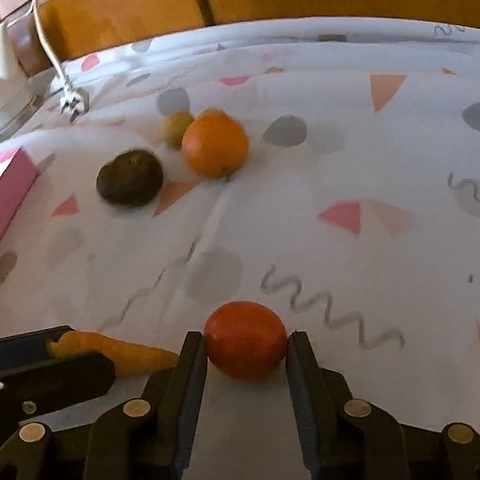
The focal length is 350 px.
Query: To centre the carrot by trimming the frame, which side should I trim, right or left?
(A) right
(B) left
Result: A
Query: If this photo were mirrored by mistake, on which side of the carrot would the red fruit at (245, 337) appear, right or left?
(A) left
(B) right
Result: A
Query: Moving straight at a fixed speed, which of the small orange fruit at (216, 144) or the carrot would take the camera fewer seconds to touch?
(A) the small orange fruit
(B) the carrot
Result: B
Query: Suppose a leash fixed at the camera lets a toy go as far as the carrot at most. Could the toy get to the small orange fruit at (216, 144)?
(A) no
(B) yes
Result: A
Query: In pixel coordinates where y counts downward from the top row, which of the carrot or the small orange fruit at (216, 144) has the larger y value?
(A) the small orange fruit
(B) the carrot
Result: B
